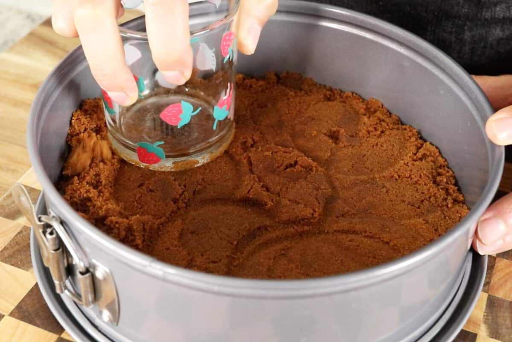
Quick one: the metal buckle on pan or the surface at (450, 72), which is farther out from the camera? Answer: the surface at (450, 72)
How far does the glass bottom lie from the point of view of this shot? Answer: ~48.1 cm
depth from camera for the brown cookie crumb Answer: ~47.4 cm
Compute the depth of the surface at (349, 189) in camera coordinates. Answer: ~47.8 cm
Determine the distance from the glass bottom near (176, 159) to the metal buckle on pan near (69, 262). Answer: ~9.7 cm
Camera-to-surface at (80, 153) range? Answer: ~47.6 cm
Distance from the brown cookie crumb near (274, 187) to the surface at (450, 72)? Answer: ~11.3 cm
